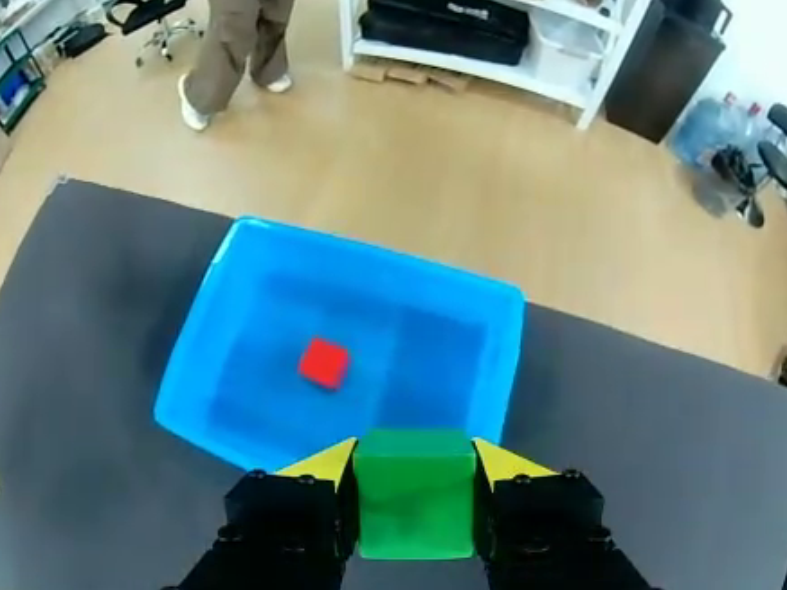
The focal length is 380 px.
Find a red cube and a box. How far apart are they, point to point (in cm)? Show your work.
Red cube: at (323, 362), depth: about 26.9 cm
Box: at (386, 261), depth: about 26.3 cm
Offset across the image: about 8.6 cm
Depth offset = 26.9 - 26.3 = 0.6 cm
Straight-line distance = sqrt(offset across the image^2 + depth offset^2) = sqrt(8.6^2 + 0.6^2) = 8.6 cm
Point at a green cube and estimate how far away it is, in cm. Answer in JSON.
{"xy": [413, 497], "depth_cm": 9.6}
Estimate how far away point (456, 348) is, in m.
0.314
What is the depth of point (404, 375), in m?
0.302
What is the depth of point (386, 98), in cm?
142.3
